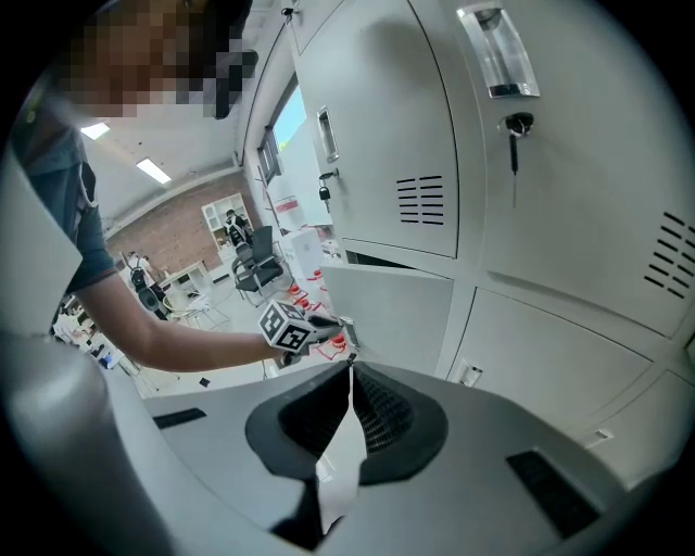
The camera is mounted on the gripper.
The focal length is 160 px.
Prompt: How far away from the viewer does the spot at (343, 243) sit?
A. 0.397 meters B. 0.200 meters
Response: A.

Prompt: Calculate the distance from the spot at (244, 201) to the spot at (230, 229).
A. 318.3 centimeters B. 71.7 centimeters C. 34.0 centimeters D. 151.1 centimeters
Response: D.

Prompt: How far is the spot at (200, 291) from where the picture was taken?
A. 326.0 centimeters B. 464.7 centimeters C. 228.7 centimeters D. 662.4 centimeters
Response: A.

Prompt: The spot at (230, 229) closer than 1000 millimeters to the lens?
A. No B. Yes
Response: A.

